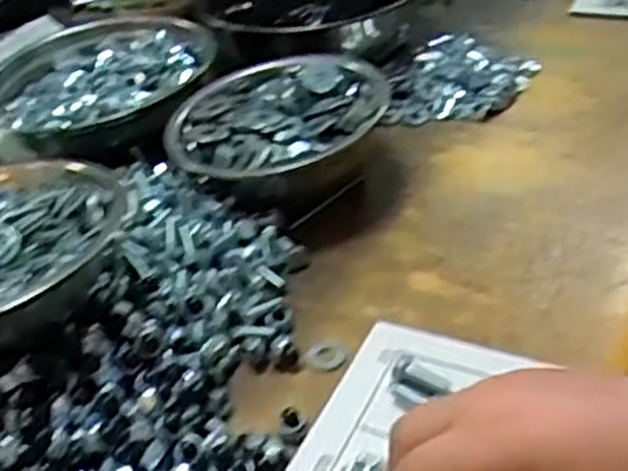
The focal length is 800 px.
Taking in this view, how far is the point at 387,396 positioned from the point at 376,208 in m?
0.214

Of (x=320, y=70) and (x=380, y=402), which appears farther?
(x=320, y=70)

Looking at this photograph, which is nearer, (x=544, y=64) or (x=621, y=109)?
(x=621, y=109)

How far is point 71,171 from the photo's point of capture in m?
0.519

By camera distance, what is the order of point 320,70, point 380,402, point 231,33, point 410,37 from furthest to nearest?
point 410,37 → point 231,33 → point 320,70 → point 380,402

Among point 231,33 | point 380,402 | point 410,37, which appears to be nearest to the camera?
point 380,402

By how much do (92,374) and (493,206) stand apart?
0.326m

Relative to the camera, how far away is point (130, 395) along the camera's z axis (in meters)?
0.449

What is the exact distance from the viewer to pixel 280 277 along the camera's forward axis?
1.804 feet

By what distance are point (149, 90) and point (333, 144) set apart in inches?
10.28

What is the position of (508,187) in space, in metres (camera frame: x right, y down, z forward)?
(0.152, -0.037, 0.631)

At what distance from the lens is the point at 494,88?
0.731m

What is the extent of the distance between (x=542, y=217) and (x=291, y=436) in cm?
25.8

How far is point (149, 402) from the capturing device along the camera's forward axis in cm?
43.9

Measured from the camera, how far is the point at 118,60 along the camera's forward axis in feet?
2.612

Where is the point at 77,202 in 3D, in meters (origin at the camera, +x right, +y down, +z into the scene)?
(-0.149, -0.021, 0.497)

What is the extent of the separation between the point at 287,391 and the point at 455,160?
269 millimetres

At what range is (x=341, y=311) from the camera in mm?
528

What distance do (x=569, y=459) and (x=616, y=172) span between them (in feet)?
1.367

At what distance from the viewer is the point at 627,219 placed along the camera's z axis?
1.878 feet

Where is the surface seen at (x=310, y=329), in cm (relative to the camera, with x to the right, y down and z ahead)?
(-0.2, 6.2, 52.2)

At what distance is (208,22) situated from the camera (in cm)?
77.4
